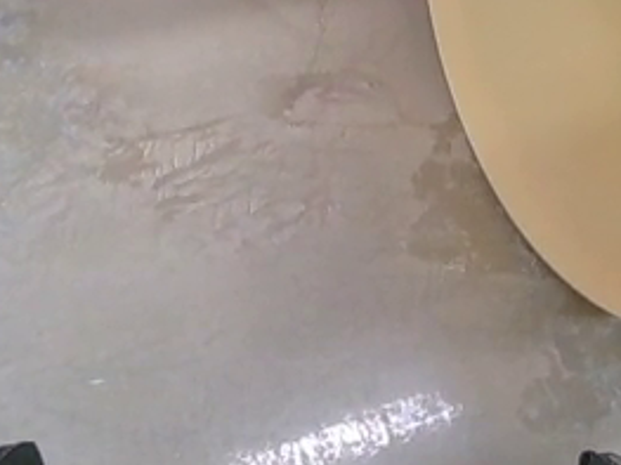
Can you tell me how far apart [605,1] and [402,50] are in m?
0.100

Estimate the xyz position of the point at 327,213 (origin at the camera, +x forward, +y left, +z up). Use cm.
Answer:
(38.3, -0.7, 0.7)

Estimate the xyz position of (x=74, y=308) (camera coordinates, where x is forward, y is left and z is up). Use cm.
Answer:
(35.9, 9.1, -3.0)

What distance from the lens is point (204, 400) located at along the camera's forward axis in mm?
349

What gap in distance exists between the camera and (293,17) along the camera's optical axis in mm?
419

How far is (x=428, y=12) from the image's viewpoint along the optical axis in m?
0.426

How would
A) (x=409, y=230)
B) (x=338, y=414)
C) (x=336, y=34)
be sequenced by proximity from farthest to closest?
1. (x=336, y=34)
2. (x=409, y=230)
3. (x=338, y=414)

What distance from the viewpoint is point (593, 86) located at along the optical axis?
349 mm

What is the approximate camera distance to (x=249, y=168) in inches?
15.30

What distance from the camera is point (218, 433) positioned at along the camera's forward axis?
1.129 feet

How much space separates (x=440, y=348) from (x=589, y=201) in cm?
8.1

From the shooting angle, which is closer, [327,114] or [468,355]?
[468,355]

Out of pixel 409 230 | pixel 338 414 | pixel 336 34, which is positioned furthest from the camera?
pixel 336 34

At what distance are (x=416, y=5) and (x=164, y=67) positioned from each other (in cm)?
11.7

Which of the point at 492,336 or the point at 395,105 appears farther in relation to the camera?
the point at 395,105

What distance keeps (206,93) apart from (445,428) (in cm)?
17.3

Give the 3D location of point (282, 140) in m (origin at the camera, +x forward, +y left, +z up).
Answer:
(0.395, 0.011, 0.038)

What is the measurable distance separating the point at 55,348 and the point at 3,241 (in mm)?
49

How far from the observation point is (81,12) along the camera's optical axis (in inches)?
16.19

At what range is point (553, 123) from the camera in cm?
36.4

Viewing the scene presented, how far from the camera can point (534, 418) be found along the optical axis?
356 millimetres

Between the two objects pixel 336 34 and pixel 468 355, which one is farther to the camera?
pixel 336 34

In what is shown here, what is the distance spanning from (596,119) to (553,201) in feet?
0.116
